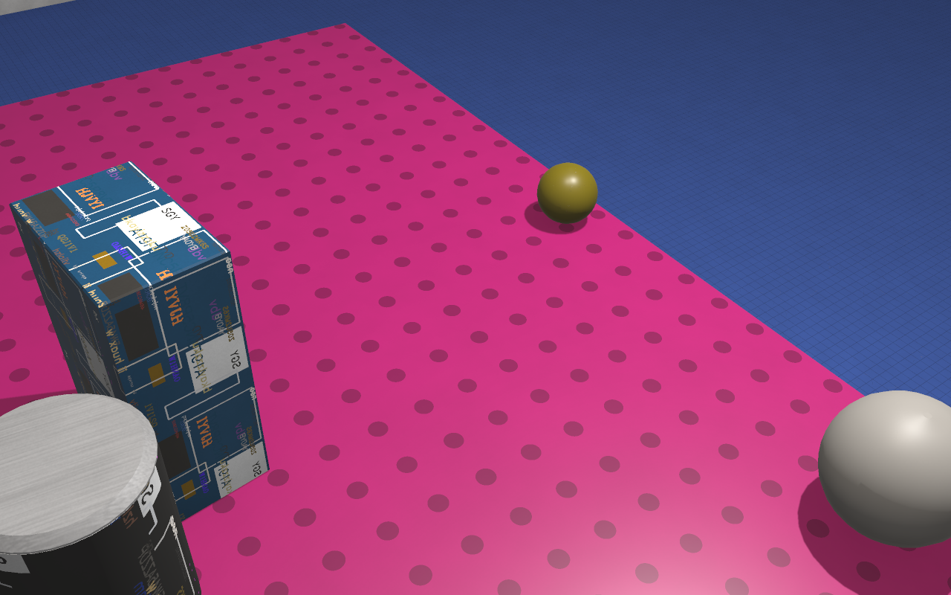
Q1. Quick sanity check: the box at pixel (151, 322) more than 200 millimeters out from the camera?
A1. Yep.

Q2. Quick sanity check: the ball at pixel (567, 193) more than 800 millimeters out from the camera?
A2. Nope.

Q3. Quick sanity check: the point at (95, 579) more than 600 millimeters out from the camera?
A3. Nope.

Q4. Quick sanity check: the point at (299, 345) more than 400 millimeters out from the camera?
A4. Yep.

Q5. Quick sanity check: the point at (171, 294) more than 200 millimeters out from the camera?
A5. Yep.

